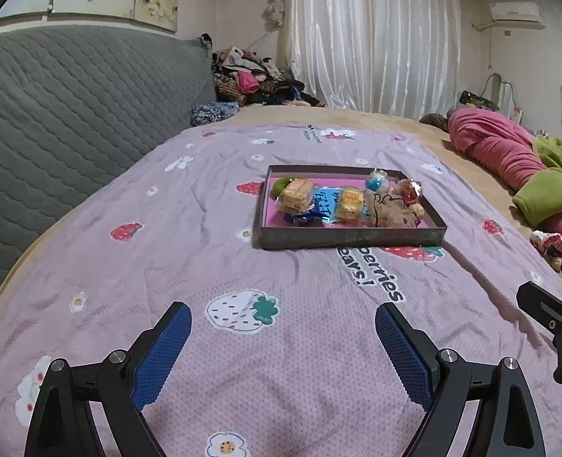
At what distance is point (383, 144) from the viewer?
764 mm

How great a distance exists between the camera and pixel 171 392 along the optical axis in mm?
163

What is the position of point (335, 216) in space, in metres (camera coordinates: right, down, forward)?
(0.092, -0.020, 0.405)

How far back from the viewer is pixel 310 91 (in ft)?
7.424

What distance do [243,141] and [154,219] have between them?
441 mm

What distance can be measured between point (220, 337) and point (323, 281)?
140 mm

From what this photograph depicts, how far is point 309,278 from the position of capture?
0.295 metres

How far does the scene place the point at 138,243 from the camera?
334 mm

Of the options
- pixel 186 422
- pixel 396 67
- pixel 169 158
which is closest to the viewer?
pixel 186 422

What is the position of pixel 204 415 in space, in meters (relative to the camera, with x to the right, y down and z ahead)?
(-0.064, 0.153, 0.150)

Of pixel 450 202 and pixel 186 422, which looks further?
pixel 450 202

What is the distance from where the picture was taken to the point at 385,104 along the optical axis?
2.352 m

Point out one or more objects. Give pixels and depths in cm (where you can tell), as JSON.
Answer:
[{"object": "shallow dark box tray", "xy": [349, 239], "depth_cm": 34.4}, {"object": "grey quilted headboard", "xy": [72, 124]}, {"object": "blue wrapper", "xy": [325, 203]}, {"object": "lilac blanket", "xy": [250, 361], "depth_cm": 19.7}]

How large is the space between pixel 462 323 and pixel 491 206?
0.453 metres

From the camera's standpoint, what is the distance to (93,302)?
0.233 metres

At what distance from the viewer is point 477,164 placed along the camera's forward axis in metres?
0.741

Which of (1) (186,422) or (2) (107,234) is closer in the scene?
(1) (186,422)

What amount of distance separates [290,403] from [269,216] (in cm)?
29.4
